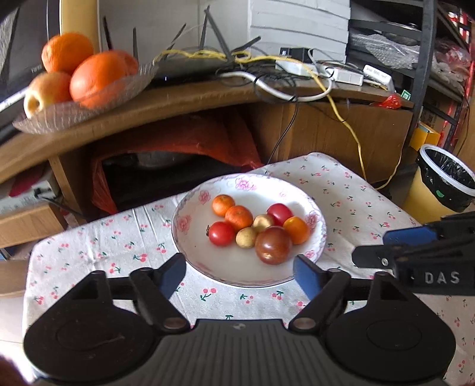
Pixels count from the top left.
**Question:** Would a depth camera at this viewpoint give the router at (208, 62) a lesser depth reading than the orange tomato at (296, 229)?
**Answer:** no

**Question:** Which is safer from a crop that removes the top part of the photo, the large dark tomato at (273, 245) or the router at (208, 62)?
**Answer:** the large dark tomato

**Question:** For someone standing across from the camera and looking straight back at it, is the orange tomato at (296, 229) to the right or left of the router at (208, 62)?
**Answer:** left

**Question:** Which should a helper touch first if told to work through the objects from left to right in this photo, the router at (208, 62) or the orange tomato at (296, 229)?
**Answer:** the router

